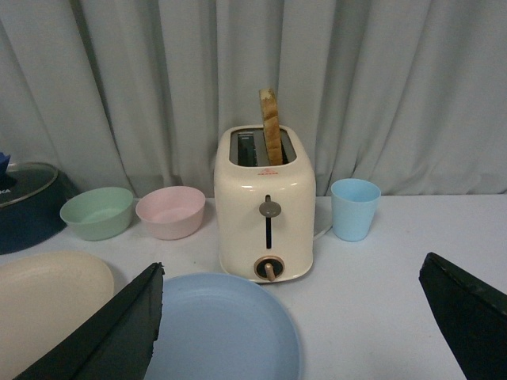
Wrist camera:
For a person standing where the camera is and facing the same way, which hand, left or right, is farther from the blue cup?
Answer: left
Which half of the photo would a careless crop have to discard to lose the blue cup, left or right?
Answer: right
